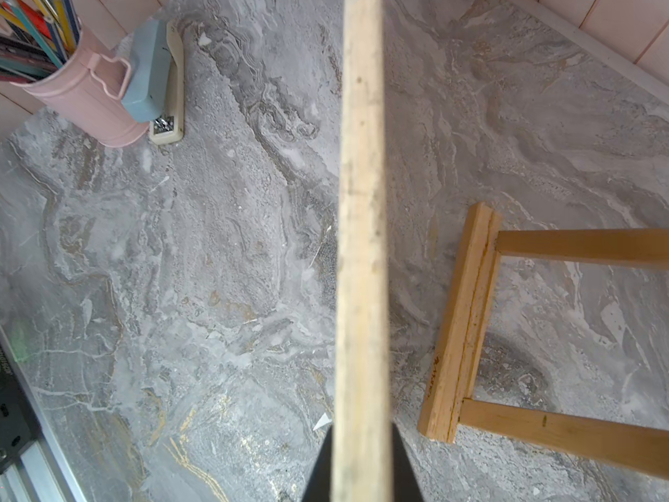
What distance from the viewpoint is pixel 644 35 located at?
0.365 metres

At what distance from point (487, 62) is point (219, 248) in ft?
1.257

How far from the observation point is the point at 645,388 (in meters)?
0.295

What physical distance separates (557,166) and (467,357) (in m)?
0.227

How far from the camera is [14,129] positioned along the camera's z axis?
1.901 feet

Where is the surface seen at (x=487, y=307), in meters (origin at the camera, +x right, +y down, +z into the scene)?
(0.134, 0.046, 0.296)

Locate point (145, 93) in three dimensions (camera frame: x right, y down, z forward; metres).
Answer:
(-0.211, -0.166, 0.412)

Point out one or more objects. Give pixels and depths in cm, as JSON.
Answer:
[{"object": "easel", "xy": [588, 437], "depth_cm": 17.7}, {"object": "blue-grey stapler", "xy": [152, 73], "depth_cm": 42.7}]

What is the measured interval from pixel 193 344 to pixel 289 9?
42.8cm

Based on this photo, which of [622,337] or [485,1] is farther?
[485,1]

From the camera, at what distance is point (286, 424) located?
353 millimetres

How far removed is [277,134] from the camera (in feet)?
1.446

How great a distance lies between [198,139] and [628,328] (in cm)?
51.6

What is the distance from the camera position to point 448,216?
0.372 meters

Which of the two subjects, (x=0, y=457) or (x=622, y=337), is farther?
(x=0, y=457)

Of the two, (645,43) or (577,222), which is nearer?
(577,222)

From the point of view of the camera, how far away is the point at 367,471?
0.205ft

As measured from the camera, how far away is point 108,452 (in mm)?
382
